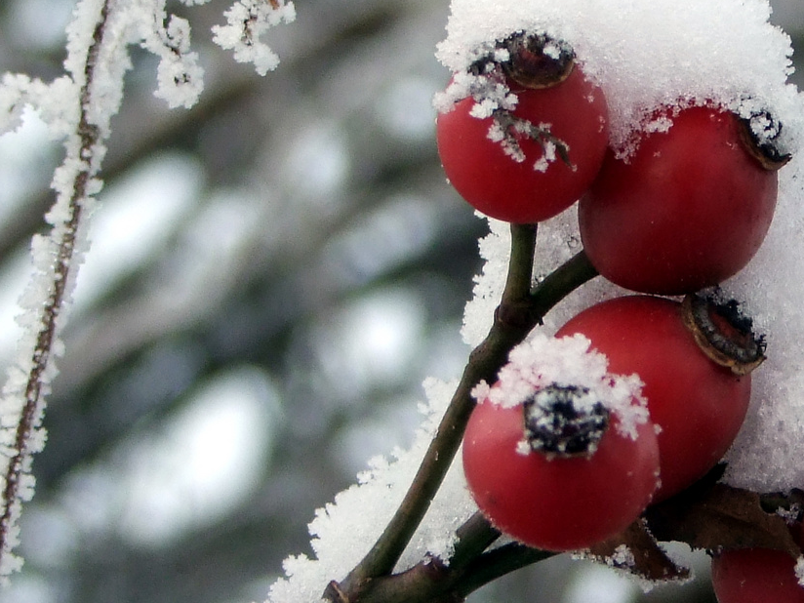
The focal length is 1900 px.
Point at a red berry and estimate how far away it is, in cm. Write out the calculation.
Position in the image: (678, 373)
Endpoints: (633, 296), (724, 453)
Size in pixels = sqrt((724 - 633)**2 + (453 - 296)**2) = 181 px
Actual size ~ 1.2 cm
Distance = focal length * actual size / size in pixels = 1900 * 1.2 / 181 = 12.6 cm
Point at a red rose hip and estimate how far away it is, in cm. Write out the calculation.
Position in the image: (560, 452)
Endpoints: (506, 367), (611, 533)
Size in pixels = sqrt((611 - 506)**2 + (533 - 367)**2) = 196 px
Actual size ~ 1.2 cm
Distance = focal length * actual size / size in pixels = 1900 * 1.2 / 196 = 11.6 cm
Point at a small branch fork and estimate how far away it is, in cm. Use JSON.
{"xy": [378, 567], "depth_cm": 13.2}
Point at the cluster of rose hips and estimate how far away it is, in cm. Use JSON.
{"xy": [679, 366], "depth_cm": 12.7}
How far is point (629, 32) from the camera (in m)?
0.135
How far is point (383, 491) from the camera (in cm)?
14.7
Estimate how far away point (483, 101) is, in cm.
12.7
